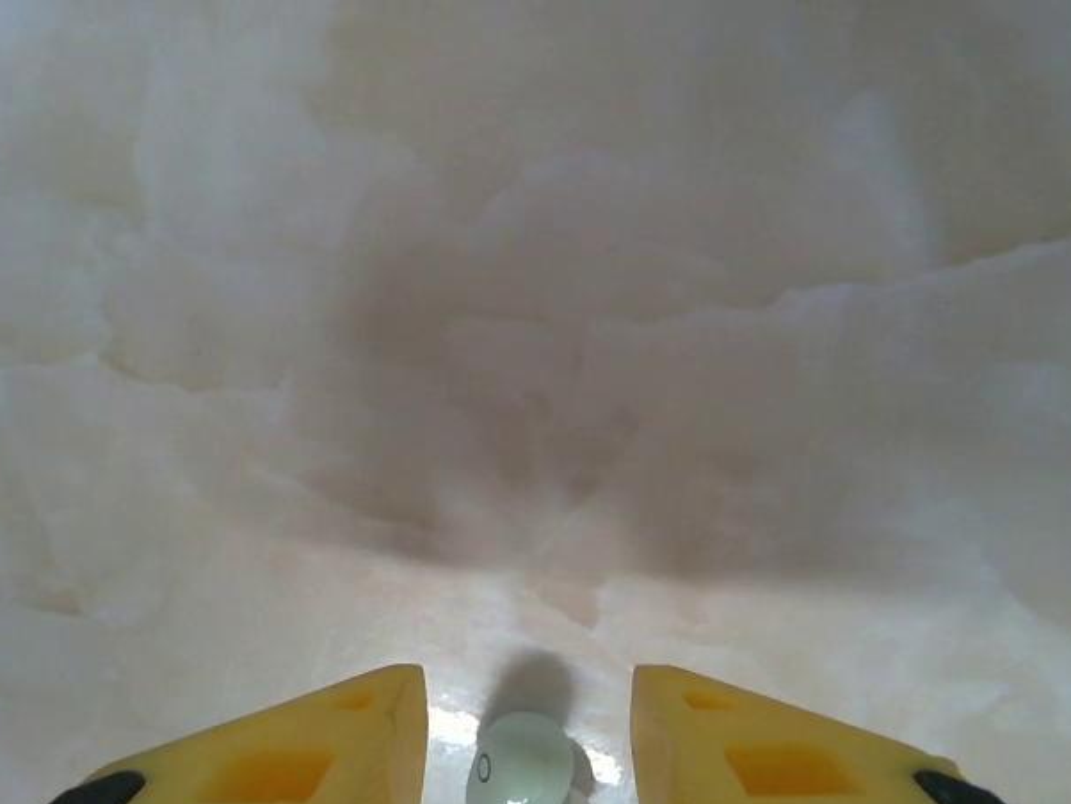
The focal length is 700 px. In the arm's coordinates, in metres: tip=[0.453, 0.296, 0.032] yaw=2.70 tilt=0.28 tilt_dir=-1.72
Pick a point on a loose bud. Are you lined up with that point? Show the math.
Loose bud: pixel (523, 783)
Going straight down, the gripper lands at: (539, 628)
Error right in the picture: about -0.002 m
Error up in the picture: about -0.020 m
Picture right, in the arm's axes = (cos(yaw), sin(yaw)) = (cos(2.70), sin(2.70)) = (-0.904, 0.427)
Picture up, in the arm's axes = (-sin(yaw), cos(yaw)) = (-0.427, -0.904)
Move = error right * picture right + error up * picture up = -0.002 * (-0.904, 0.427) + (-0.020) * (-0.427, -0.904) = (0.010, 0.017) m
Goal = tip + move = (0.453, 0.296) + (0.010, 0.017) = (0.463, 0.313) m
Length of the move = sqrt(0.010^2 + 0.017^2) = 0.01972 m
Lined up (within 0.02 m)? 0.01972 < 0.02, so yes
